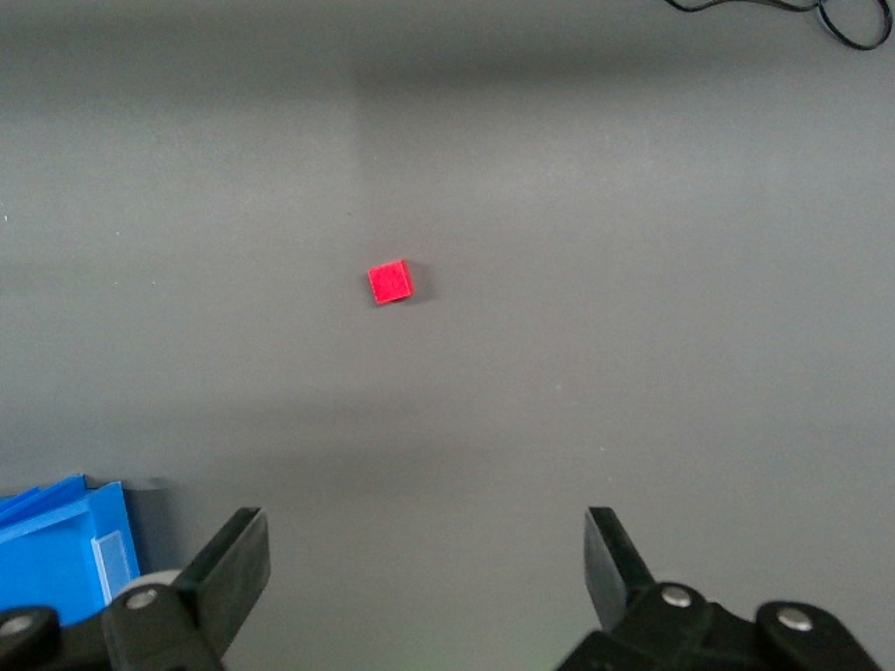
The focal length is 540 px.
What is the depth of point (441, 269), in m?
0.572
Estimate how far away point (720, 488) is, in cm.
59.8
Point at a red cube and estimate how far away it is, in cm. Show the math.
Pixel: (389, 280)
Endpoints: (372, 287), (410, 276)
Apparent size = √((410 - 372)² + (287 - 276)²) = 40 px
Physical size ≈ 4.1 cm
Distance = focal length × physical size / apparent size = 540 × 4.1 / 40 = 55.4 cm
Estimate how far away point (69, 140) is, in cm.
56.5
